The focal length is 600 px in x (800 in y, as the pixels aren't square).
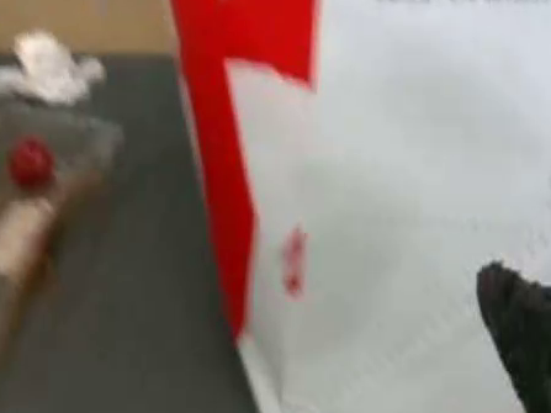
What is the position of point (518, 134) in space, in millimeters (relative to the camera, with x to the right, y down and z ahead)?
(82, -18, 223)

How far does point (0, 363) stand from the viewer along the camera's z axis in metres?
0.29

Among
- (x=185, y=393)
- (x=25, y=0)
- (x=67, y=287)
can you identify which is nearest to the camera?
(x=185, y=393)

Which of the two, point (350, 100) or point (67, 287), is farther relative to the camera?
point (67, 287)

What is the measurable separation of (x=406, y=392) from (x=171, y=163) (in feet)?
0.79

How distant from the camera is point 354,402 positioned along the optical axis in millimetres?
258

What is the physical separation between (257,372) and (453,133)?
11.7cm

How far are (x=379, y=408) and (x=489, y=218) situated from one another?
0.07 meters

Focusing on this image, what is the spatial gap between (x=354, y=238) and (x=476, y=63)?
2.39 inches

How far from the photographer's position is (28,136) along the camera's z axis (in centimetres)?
45.1

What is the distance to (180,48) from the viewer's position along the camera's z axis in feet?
0.90

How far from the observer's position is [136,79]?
536 mm

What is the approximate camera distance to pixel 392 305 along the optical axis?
243 millimetres

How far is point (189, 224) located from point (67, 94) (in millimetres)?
183

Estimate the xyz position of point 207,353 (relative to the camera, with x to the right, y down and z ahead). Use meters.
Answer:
(-0.036, 0.058, 0.312)

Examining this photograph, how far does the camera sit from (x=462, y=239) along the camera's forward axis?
0.769 ft

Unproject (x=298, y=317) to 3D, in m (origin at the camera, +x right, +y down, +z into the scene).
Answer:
(0.009, 0.034, 0.247)

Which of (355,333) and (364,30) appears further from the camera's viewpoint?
(355,333)

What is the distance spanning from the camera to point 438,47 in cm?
21.2

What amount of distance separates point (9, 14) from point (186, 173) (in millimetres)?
348

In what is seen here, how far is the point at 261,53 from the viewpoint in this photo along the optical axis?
0.23 metres

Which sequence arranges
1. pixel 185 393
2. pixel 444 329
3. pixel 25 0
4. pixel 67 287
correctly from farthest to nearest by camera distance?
pixel 25 0 > pixel 67 287 > pixel 185 393 > pixel 444 329

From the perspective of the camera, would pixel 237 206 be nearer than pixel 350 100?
No
